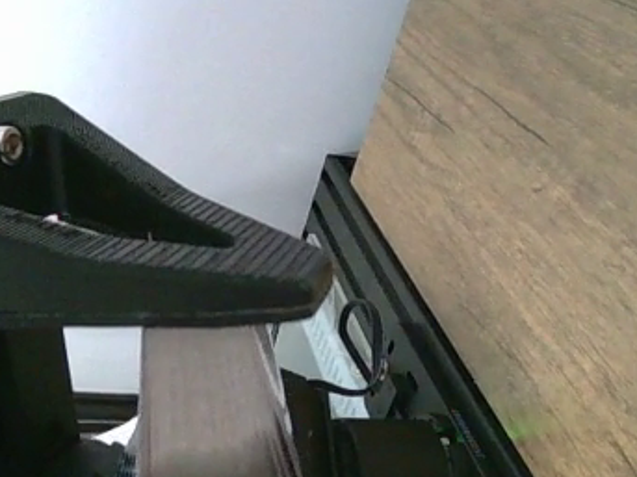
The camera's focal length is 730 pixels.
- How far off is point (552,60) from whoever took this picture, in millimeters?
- Roughly 355 millimeters.
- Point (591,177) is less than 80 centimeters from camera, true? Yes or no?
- Yes.
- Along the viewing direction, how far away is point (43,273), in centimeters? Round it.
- The camera is 10 centimeters from point (43,273).
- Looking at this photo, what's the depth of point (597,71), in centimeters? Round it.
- It's 33 centimeters away.
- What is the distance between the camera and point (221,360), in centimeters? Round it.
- About 9 centimeters from the camera.
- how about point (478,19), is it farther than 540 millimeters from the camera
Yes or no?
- No.
